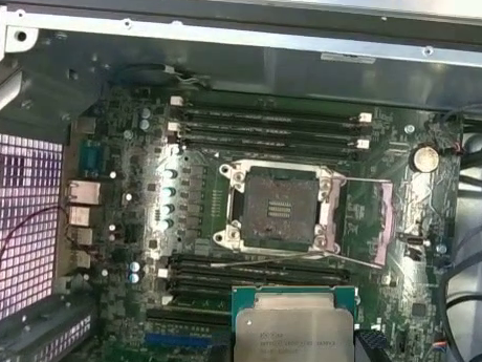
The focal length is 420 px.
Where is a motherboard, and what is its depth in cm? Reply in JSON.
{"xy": [232, 189], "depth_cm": 33.8}
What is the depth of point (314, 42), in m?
0.190
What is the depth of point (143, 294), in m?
0.344
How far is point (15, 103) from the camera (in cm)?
21.2
